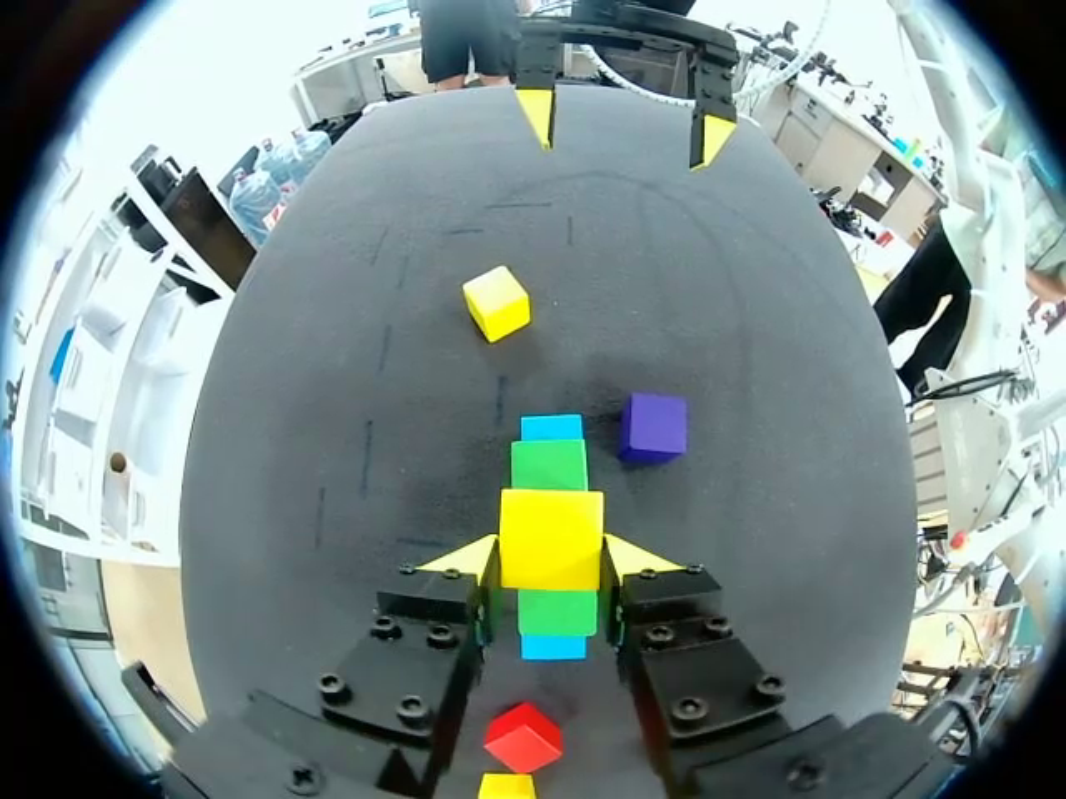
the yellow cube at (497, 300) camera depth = 19.8 centimetres.
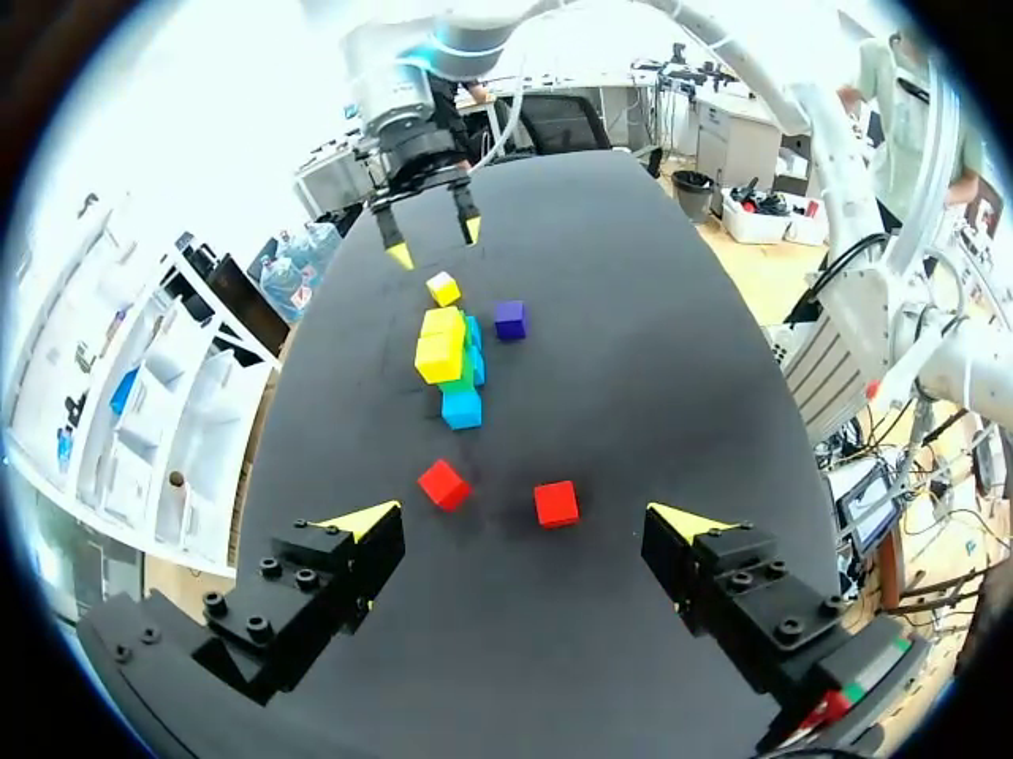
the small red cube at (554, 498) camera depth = 24.5 centimetres.
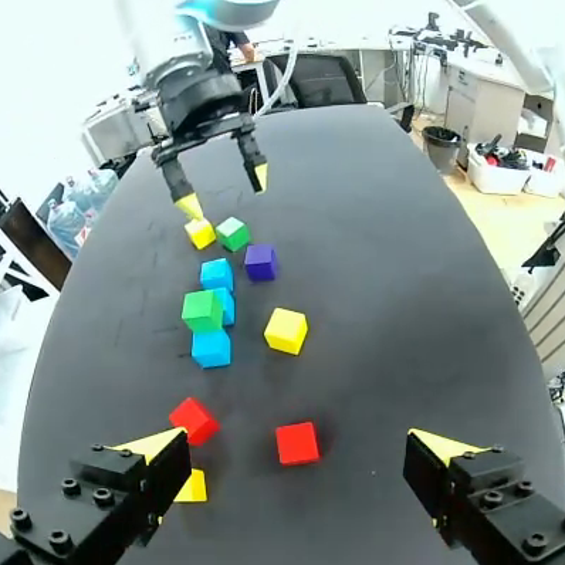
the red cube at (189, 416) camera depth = 24.6 centimetres.
